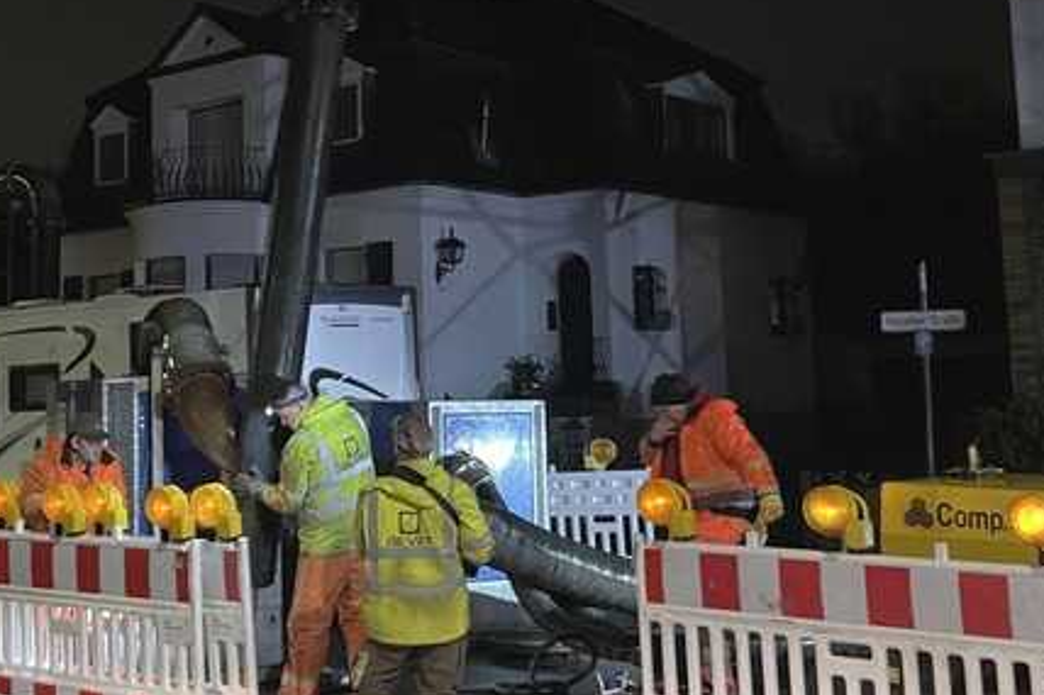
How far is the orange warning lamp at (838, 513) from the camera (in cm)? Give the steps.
Edges: (801, 517), (871, 517)
Physical span ≈ 30.5 cm
Apparent span = 871 − 801 = 70 px
Focal length ≈ 1480 px
Distance = focal length × physical span / apparent span = 1480 × 30.5 / 70 = 644.9 cm
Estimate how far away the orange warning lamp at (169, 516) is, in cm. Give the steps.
Edges: (170, 484), (170, 540)
Physical span ≈ 29.3 cm
Apparent span = 540 − 484 = 56 px
Distance = focal length × physical span / apparent span = 1480 × 29.3 / 56 = 774.4 cm
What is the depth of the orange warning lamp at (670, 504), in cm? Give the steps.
Edges: (666, 479), (666, 538)
Physical span ≈ 28.7 cm
Apparent span = 538 − 479 = 59 px
Distance = focal length × physical span / apparent span = 1480 × 28.7 / 59 = 719.9 cm
